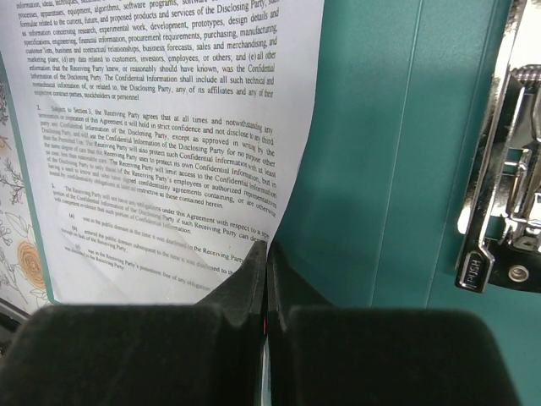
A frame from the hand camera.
### What is the true 3D distance from the point at 302,184 to the point at 82,112 in inches?
That's roughly 5.2 inches.

### Checking: how far is the point at 257,179 from my camera right now in inches?
It's roughly 5.7 inches from the lens.

### Camera distance of the point at 216,134 in inches?
The point at 216,134 sits about 5.8 inches away.

### depth from camera for the point at 408,266
Use inches.
Its depth is about 5.0 inches.

### How much is the distance from the point at 408,266 to the point at 374,48 in inches?
It comes to 3.2 inches.

### Depth of the point at 374,48 from the viewer in inches?
4.4 inches.

### From this vantage point, how far off is the point at 82,112 in inches?
The point at 82,112 sits about 7.1 inches away.

